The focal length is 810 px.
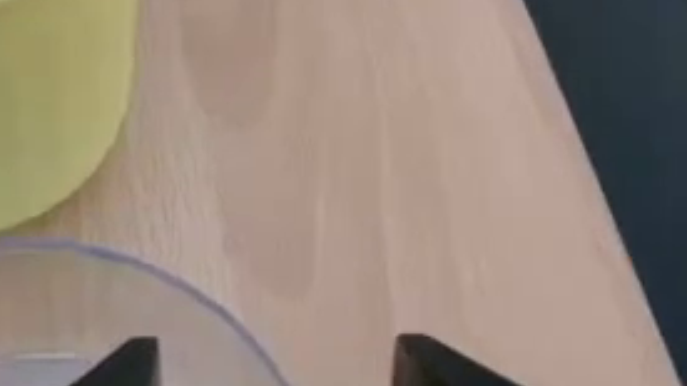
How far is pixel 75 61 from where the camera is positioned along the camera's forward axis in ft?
0.447

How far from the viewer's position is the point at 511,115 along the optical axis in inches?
9.49

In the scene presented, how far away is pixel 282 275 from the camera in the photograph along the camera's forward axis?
0.658 ft

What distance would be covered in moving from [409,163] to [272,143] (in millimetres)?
38

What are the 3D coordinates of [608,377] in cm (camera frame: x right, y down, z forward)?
(6.4, 4.6, 21.1)

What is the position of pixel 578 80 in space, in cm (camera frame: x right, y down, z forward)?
(8.2, -4.0, 30.9)

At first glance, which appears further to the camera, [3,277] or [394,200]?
[394,200]

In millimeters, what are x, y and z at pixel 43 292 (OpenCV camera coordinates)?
(-71, 24, 182)

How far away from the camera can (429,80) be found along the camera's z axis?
239 millimetres

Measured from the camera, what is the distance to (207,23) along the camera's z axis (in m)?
0.229

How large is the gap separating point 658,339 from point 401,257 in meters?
0.069

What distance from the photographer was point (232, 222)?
0.667 feet

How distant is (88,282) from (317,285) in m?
0.056

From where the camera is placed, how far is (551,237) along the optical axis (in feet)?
0.741

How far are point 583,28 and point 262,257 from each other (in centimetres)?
17.8

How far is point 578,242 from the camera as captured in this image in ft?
0.746

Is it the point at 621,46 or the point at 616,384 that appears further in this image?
the point at 621,46

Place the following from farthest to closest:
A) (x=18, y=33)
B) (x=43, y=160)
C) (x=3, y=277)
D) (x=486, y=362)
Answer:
(x=486, y=362) → (x=3, y=277) → (x=43, y=160) → (x=18, y=33)

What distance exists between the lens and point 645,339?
0.718 ft

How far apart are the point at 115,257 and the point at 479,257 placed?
0.094 meters

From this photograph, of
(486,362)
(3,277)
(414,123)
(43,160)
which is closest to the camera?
(43,160)

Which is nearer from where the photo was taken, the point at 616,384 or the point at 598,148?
the point at 616,384

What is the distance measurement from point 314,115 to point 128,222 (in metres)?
0.061
